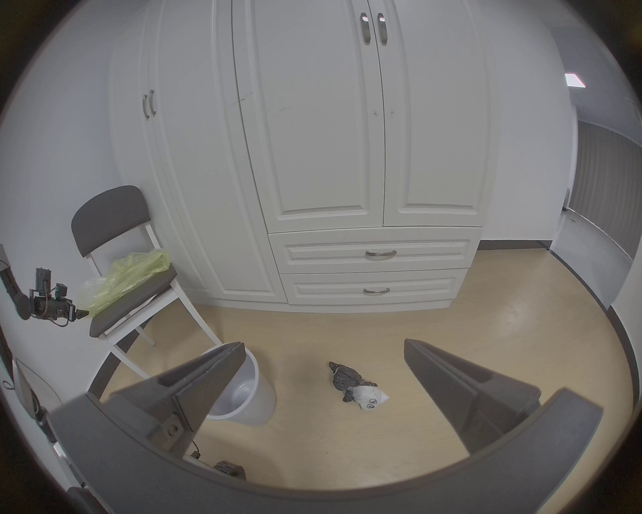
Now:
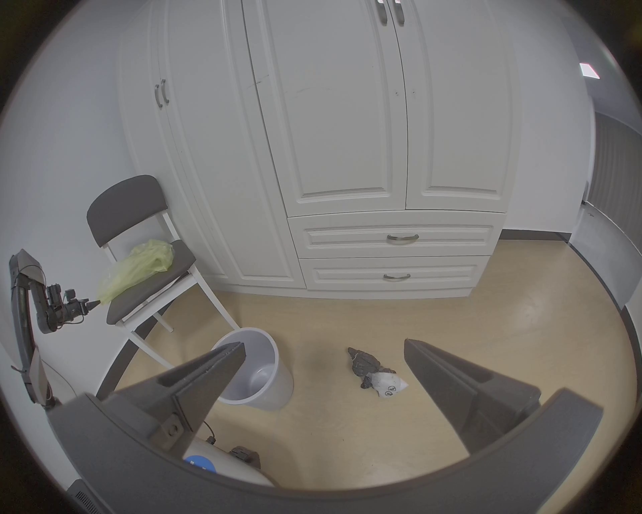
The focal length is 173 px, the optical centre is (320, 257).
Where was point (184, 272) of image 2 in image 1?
[166, 286]
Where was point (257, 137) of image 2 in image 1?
[239, 154]
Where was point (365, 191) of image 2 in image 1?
[343, 209]
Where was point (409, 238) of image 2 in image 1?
[387, 254]
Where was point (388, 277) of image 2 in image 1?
[368, 291]
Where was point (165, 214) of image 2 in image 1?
[147, 226]
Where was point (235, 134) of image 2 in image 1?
[218, 150]
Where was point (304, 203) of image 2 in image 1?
[284, 220]
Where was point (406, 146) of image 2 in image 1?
[383, 166]
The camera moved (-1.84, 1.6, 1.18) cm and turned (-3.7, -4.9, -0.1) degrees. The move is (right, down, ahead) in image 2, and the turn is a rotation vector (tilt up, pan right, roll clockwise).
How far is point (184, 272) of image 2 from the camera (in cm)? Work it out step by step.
Match in image 1: (166, 286)
Lens distortion: too large to triangulate
Depth by eye ≈ 49.1 cm
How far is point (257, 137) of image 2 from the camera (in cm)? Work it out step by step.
Match in image 1: (239, 154)
Lens distortion: too large to triangulate
Depth by eye ≈ 44.2 cm
